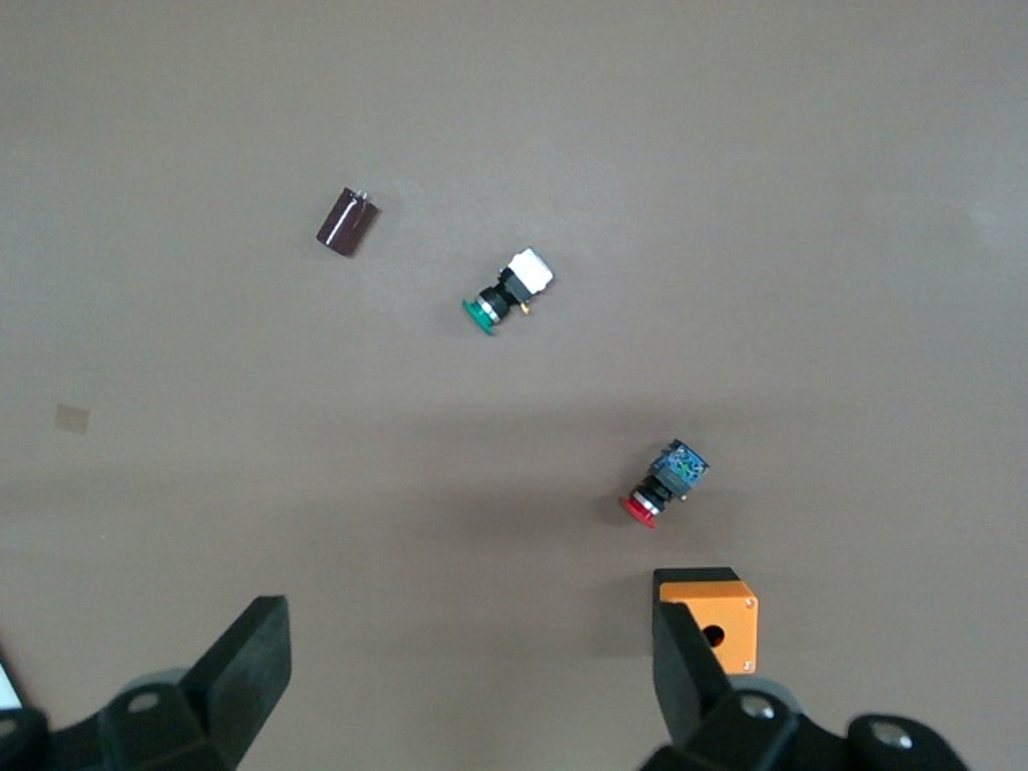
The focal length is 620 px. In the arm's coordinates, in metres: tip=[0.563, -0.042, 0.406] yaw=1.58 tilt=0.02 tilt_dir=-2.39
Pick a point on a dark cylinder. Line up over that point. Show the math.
Dark cylinder: pixel (342, 219)
Going straight down, the gripper lands at: (508, 408)
Gap right in the picture ~ -0.137 m
Gap up in the picture ~ 0.166 m
Picture right, in the arm's axes = (cos(yaw), sin(yaw)) = (cos(1.58), sin(1.58)) = (-0.009, 1.000)
Picture up, in the arm's axes = (-sin(yaw), cos(yaw)) = (-1.000, -0.009)
Move = gap right * picture right + gap up * picture up = -0.137 * (-0.009, 1.000) + 0.166 * (-1.000, -0.009) = (-0.165, -0.138) m
Target = tip + move = (0.563, -0.042) + (-0.165, -0.138) = (0.398, -0.180) m
Distance to move = sqrt((-0.165)**2 + (-0.138)**2) = 0.215 m
Already lined up (within 0.02 m)? 0.215 >= 0.02, so no
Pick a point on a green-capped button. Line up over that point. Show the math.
Green-capped button: pixel (505, 294)
Going straight down, the gripper lands at: (508, 408)
Gap right in the picture ~ -0.001 m
Gap up in the picture ~ 0.102 m
Picture right, in the arm's axes = (cos(yaw), sin(yaw)) = (cos(1.58), sin(1.58)) = (-0.009, 1.000)
Picture up, in the arm's axes = (-sin(yaw), cos(yaw)) = (-1.000, -0.009)
Move = gap right * picture right + gap up * picture up = -0.001 * (-0.009, 1.000) + 0.102 * (-1.000, -0.009) = (-0.102, -0.002) m
Target = tip + move = (0.563, -0.042) + (-0.102, -0.002) = (0.461, -0.044) m
Distance to move = sqrt((-0.102)**2 + (-0.002)**2) = 0.102 m
Already lined up (within 0.02 m)? 0.102 >= 0.02, so no
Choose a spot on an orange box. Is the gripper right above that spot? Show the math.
Orange box: pixel (713, 619)
Going straight down, the gripper lands at: (508, 408)
Gap right in the picture ~ 0.175 m
Gap up in the picture ~ -0.177 m
Picture right, in the arm's axes = (cos(yaw), sin(yaw)) = (cos(1.58), sin(1.58)) = (-0.009, 1.000)
Picture up, in the arm's axes = (-sin(yaw), cos(yaw)) = (-1.000, -0.009)
Move = gap right * picture right + gap up * picture up = 0.175 * (-0.009, 1.000) + (-0.177) * (-1.000, -0.009) = (0.175, 0.177) m
Target = tip + move = (0.563, -0.042) + (0.175, 0.177) = (0.738, 0.135) m
Distance to move = sqrt(0.175**2 + 0.177**2) = 0.249 m
Lined up (within 0.02 m)? 0.249 >= 0.02, so no
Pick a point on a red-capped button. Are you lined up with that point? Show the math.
Red-capped button: pixel (662, 482)
Going straight down, the gripper lands at: (508, 408)
Gap right in the picture ~ 0.135 m
Gap up in the picture ~ -0.063 m
Picture right, in the arm's axes = (cos(yaw), sin(yaw)) = (cos(1.58), sin(1.58)) = (-0.009, 1.000)
Picture up, in the arm's axes = (-sin(yaw), cos(yaw)) = (-1.000, -0.009)
Move = gap right * picture right + gap up * picture up = 0.135 * (-0.009, 1.000) + (-0.063) * (-1.000, -0.009) = (0.062, 0.136) m
Target = tip + move = (0.563, -0.042) + (0.062, 0.136) = (0.625, 0.094) m
Distance to move = sqrt(0.062**2 + 0.136**2) = 0.149 m
Lined up (within 0.02 m)? 0.149 >= 0.02, so no
